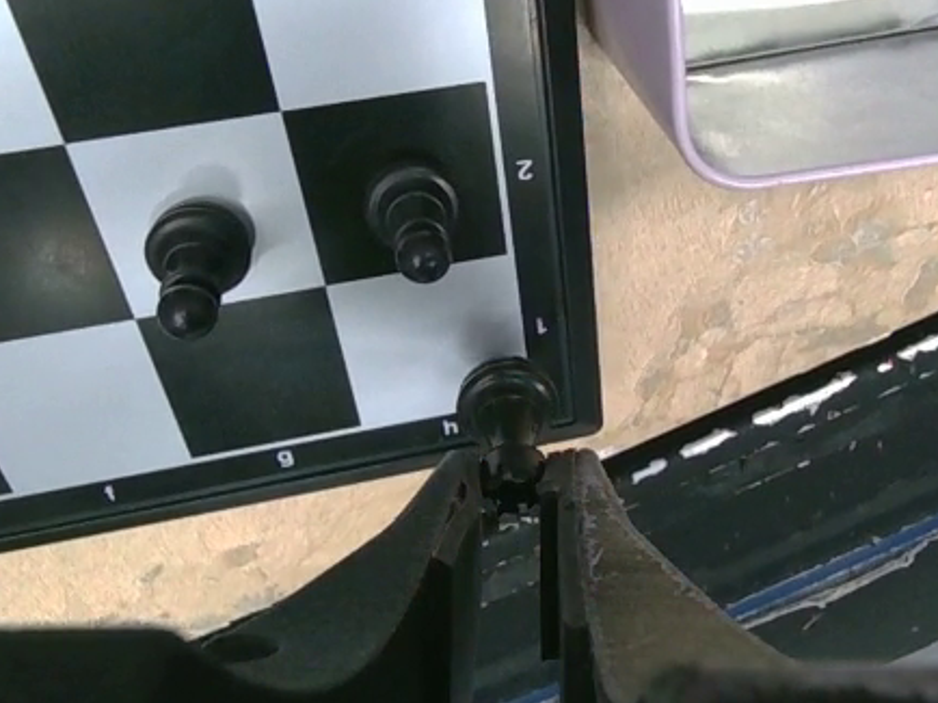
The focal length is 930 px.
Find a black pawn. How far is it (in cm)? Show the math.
Position in the image: (197, 245)
Opposite edges: (147, 239), (229, 289)
Size in the image = √((229 − 147)² + (289 − 239)²) = 96 px
Real size ≈ 1.5 cm
Distance from the camera = focal length × real size ÷ size in the image = 930 × 1.5 ÷ 96 = 14.5 cm
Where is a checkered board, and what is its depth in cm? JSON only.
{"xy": [46, 11], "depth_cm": 12.6}
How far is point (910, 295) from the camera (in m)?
0.210
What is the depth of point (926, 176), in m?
0.193
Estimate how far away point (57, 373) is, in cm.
15.6
